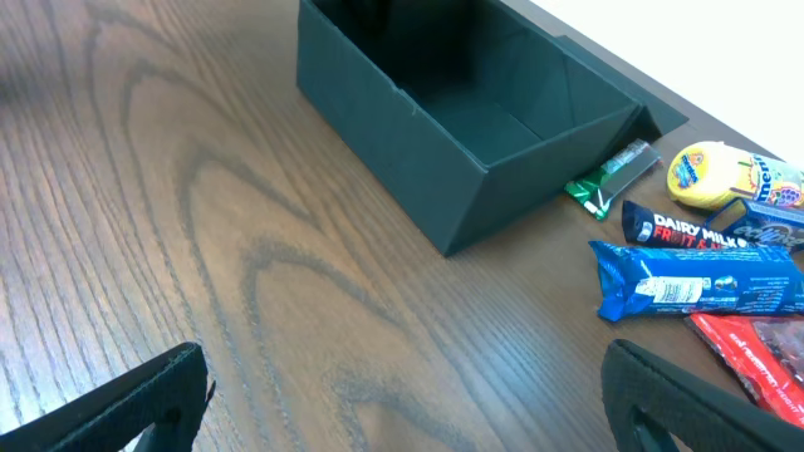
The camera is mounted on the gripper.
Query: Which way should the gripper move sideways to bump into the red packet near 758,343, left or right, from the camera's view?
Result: right
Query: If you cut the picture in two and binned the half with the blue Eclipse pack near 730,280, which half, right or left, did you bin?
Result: right
